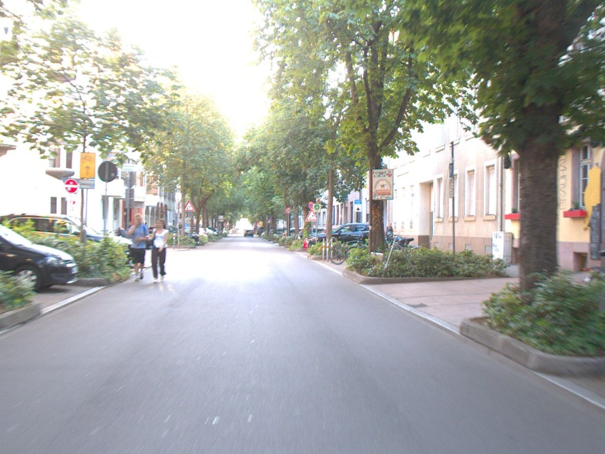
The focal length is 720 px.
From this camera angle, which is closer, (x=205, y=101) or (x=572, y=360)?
(x=572, y=360)

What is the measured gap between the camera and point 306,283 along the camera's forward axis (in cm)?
2014

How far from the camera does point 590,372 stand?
7460 mm

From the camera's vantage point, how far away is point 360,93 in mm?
20848

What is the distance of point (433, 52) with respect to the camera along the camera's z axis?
368 inches

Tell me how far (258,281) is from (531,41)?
40.5 ft

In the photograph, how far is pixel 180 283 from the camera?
64.3 ft

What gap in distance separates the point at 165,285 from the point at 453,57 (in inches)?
428

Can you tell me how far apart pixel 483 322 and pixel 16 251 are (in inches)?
396

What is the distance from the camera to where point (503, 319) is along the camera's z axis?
9.74m

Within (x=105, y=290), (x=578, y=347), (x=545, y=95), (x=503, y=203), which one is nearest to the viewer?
(x=578, y=347)

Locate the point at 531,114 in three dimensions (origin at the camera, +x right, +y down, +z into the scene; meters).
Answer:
(3.03, -1.42, 9.52)

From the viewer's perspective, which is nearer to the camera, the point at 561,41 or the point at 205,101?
the point at 561,41

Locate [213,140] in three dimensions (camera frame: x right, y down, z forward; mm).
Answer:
(-6198, -5791, 50424)

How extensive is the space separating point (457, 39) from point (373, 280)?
10.5m

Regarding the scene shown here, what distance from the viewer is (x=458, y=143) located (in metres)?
33.2

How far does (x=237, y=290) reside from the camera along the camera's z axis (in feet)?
56.5

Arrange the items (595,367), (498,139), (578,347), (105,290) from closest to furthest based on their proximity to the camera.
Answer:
1. (595,367)
2. (578,347)
3. (498,139)
4. (105,290)

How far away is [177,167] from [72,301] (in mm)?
37963

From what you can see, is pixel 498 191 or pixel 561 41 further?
pixel 498 191

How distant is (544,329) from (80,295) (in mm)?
10508

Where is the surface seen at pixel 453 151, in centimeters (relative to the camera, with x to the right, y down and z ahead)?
(716, -343, 3406)

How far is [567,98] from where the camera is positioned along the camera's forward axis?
383 inches
